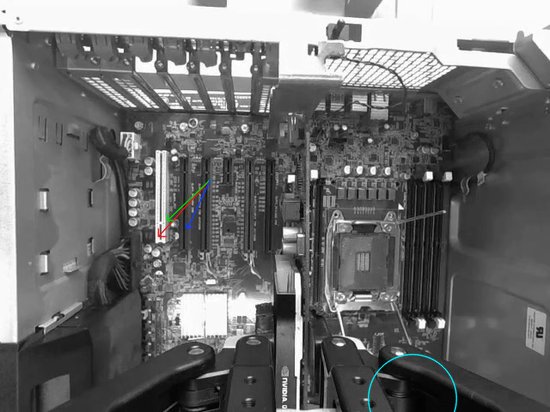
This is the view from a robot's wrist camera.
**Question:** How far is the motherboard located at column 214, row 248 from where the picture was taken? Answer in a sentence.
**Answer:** I'd say 0.330 m.

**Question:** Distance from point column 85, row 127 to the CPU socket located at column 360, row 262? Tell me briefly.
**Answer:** Estimated: 0.272 m.

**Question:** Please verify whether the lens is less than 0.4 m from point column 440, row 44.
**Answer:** yes

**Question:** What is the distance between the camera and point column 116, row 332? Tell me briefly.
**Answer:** Estimated at 0.254 m.

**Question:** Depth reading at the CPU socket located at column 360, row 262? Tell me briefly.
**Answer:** 0.342 m, roughly.

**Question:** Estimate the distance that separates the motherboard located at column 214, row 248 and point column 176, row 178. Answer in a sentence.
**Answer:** It's about 0.077 m.

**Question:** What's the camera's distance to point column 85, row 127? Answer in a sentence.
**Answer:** The depth is 0.251 m.

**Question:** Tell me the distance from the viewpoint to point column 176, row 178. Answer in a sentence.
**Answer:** The depth is 0.324 m.

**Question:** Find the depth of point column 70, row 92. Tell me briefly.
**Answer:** Approximately 0.230 m.

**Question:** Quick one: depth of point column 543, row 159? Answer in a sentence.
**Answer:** I'd say 0.231 m.

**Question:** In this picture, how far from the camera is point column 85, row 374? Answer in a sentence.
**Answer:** It's roughly 0.213 m from the lens.

